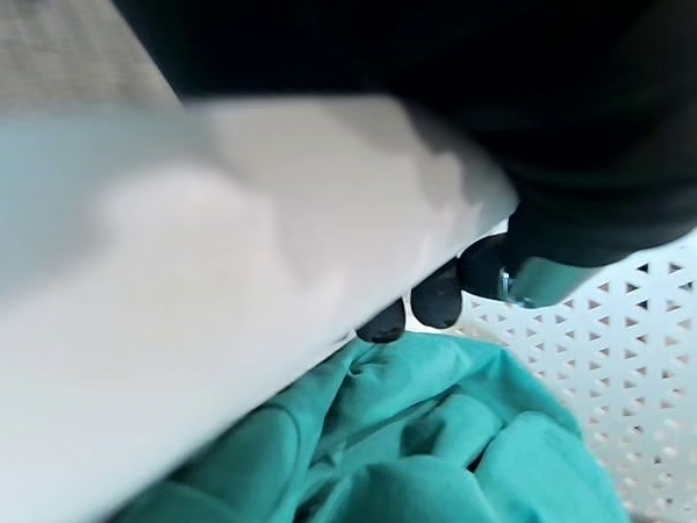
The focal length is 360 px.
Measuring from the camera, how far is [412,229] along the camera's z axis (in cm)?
6.5

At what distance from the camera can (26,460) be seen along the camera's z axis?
46 mm

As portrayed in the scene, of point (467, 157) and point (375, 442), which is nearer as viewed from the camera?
point (467, 157)

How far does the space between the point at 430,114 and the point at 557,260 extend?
4.7cm

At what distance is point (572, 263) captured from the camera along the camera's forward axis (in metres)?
0.082

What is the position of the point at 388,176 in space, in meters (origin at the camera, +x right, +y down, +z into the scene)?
(0.007, -0.014, 0.061)

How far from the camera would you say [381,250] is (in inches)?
2.45

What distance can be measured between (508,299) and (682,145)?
52 mm

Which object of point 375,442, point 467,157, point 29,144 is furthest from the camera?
point 375,442

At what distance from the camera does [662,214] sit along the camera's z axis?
6.7 centimetres

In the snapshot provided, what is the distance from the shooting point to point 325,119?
6.1 centimetres

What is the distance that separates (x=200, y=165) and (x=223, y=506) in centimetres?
7.1

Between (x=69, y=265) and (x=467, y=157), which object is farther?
(x=467, y=157)

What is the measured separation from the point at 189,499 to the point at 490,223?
0.086m

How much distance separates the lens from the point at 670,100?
53 mm

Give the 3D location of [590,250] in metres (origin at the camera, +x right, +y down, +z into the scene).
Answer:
(0.051, -0.002, 0.075)

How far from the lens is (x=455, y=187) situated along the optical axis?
69mm

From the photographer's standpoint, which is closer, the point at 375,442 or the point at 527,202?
the point at 527,202

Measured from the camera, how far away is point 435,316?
0.344ft

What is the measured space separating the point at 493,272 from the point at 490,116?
0.051 m

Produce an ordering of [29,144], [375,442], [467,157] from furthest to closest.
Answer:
[375,442] → [467,157] → [29,144]

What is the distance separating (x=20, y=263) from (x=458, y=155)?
6.7 centimetres

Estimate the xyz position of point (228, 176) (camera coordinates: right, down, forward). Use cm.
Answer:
(-1.8, -1.2, 5.5)
